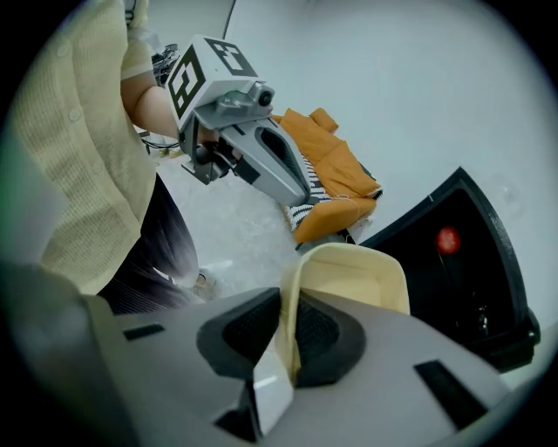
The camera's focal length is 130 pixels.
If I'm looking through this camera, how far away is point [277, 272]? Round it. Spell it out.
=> Ninety-four centimetres
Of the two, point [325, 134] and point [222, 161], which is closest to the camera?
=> Point [222, 161]
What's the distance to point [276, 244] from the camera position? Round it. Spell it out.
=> One hundred seven centimetres
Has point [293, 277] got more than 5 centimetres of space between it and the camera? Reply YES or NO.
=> YES
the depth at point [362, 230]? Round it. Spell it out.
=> One hundred thirteen centimetres
